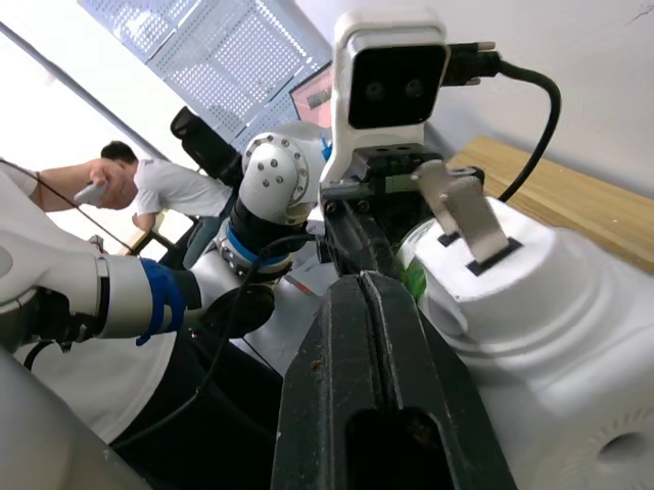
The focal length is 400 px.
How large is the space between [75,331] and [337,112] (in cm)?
24.0

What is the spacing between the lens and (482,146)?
0.615 meters

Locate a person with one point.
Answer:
[153,185]

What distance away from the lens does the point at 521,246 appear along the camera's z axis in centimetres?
8.1

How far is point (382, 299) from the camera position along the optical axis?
76 mm

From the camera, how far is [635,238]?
360mm

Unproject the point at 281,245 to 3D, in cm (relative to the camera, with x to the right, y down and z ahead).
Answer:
(-3.6, 0.3, 31.2)

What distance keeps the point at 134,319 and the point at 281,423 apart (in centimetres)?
27.7

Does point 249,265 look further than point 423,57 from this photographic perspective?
Yes

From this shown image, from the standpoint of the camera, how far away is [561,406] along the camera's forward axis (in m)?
0.069

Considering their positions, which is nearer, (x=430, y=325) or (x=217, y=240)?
(x=430, y=325)

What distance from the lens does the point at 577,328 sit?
71mm

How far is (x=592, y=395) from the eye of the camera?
6.8cm

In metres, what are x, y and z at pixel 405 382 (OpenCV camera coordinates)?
(0.012, 0.022, 0.061)

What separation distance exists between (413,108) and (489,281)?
0.380 feet

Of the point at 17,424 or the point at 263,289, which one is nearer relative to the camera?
the point at 17,424

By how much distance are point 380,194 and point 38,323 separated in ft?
0.830

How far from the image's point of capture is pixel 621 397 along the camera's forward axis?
68 mm
